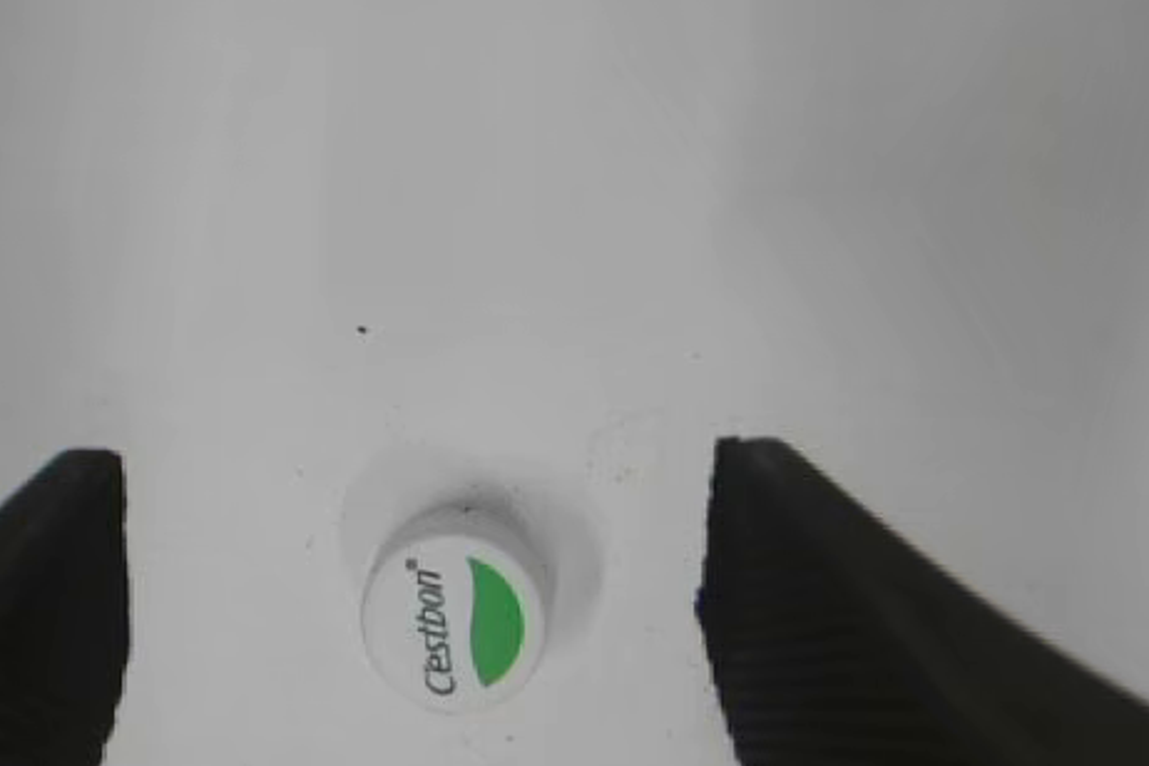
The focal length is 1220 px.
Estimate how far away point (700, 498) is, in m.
0.201
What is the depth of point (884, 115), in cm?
19.0
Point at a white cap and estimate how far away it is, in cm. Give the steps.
Position in the image: (456, 613)
Endpoints: (453, 508), (453, 712)
Size in pixels = 712 − 508 = 204 px
True size ≈ 3.2 cm
Depth = focal length × true size ÷ size in pixels = 1220 × 3.2 ÷ 204 = 19.1 cm
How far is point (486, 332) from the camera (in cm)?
20.2
